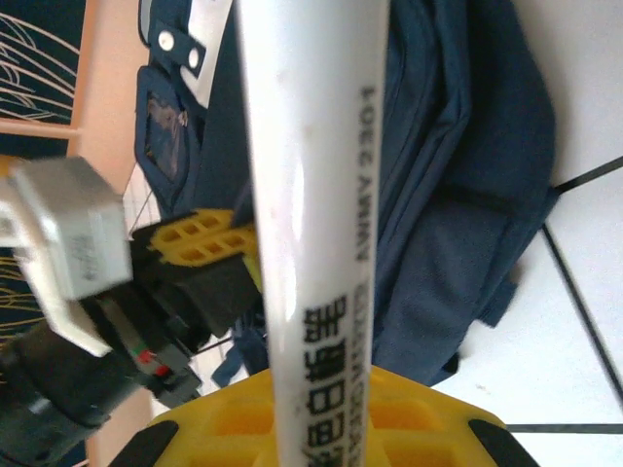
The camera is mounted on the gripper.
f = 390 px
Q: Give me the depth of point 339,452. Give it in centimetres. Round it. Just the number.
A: 5
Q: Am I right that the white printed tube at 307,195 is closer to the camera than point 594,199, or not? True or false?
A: True
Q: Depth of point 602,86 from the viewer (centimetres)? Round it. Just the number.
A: 16
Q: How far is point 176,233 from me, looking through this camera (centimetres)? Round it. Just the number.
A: 21
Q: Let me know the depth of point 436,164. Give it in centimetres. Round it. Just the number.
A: 17
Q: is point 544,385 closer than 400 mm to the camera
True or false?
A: True
